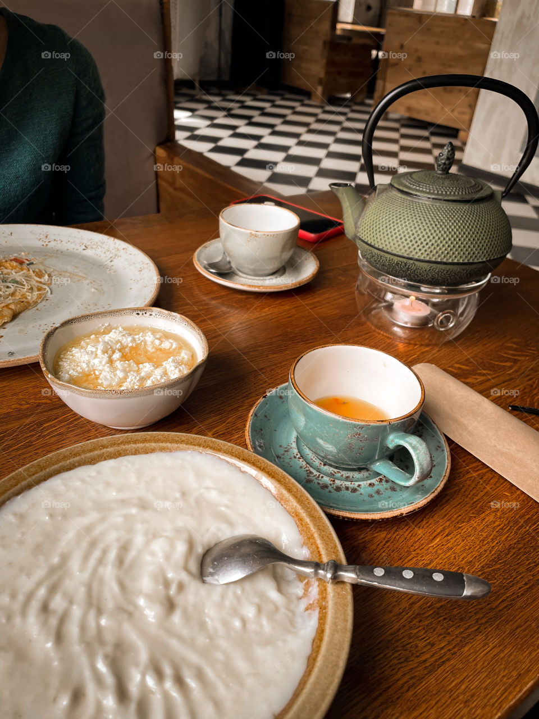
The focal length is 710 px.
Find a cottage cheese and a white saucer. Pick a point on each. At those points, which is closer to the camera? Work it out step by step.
Cottage cheese: pixel (123, 358), depth ≈ 58.2 cm
White saucer: pixel (269, 283), depth ≈ 78.4 cm
Compare the depths: 58.2 < 78.4
Closer to the camera: cottage cheese
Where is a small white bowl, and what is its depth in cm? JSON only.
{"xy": [124, 399], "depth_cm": 52.5}
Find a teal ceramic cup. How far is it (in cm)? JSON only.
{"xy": [359, 433], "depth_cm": 49.4}
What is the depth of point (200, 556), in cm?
44.2
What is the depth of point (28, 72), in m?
1.056
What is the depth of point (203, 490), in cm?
47.2
